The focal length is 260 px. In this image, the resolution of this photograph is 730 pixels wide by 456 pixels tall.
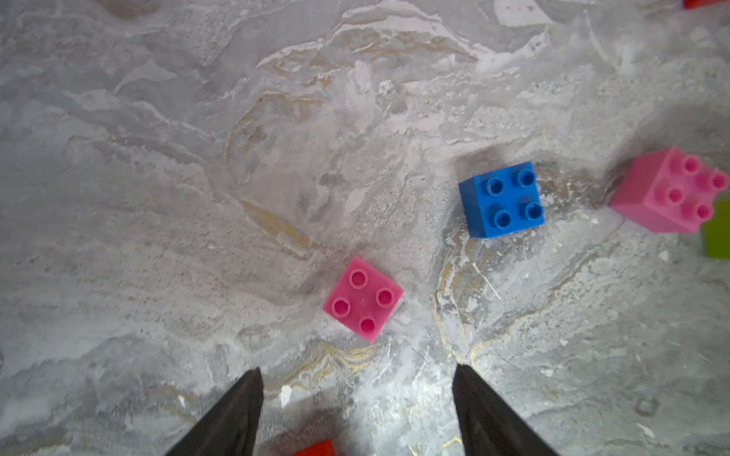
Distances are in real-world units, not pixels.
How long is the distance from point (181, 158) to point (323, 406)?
0.525 ft

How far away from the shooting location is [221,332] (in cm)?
15.1

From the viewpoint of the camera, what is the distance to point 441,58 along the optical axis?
14.9cm

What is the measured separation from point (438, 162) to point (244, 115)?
4.57 inches

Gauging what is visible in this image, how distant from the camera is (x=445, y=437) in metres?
0.153

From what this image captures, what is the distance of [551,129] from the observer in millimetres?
150

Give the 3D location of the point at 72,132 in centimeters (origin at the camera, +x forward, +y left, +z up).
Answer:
(14.9, 16.7, 5.6)

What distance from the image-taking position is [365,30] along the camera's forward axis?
0.149 m

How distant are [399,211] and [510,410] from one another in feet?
0.329

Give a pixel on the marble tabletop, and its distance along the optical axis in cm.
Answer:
(158, 158), 14.9 cm

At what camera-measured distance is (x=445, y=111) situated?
150mm

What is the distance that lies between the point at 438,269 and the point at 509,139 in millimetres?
83

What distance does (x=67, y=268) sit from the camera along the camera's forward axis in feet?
0.493

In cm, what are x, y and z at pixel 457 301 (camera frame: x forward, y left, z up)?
(15.1, -5.8, -3.8)

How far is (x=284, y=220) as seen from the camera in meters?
0.150
